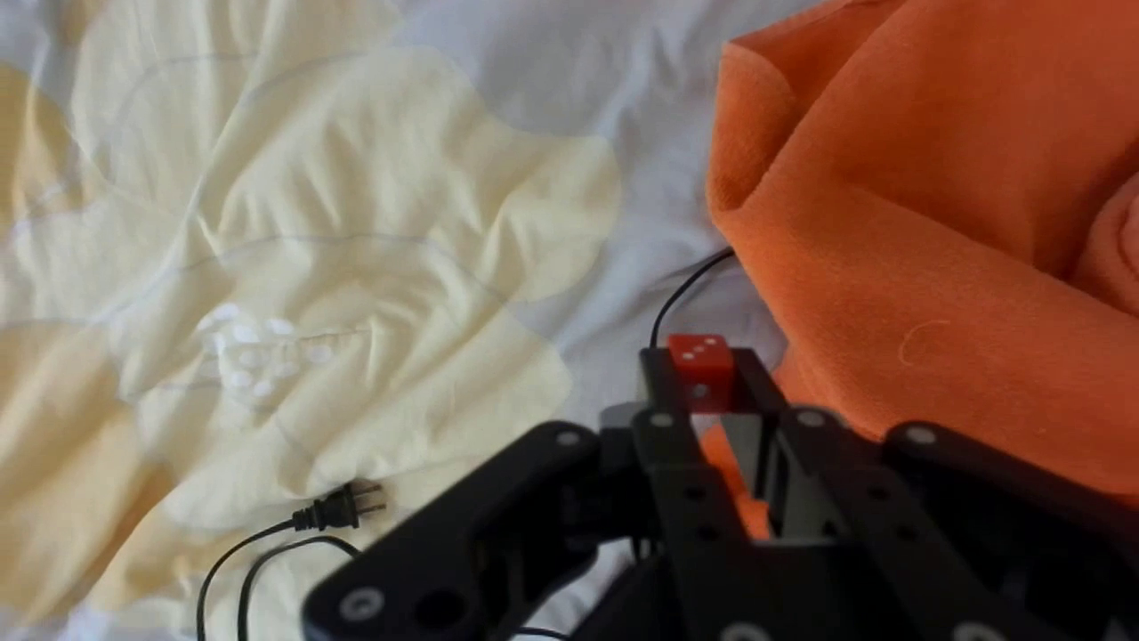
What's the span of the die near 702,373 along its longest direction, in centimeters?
2.1 cm, roughly.

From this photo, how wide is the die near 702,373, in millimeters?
14 mm or so.

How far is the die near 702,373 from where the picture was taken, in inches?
Approximately 6.0 in.

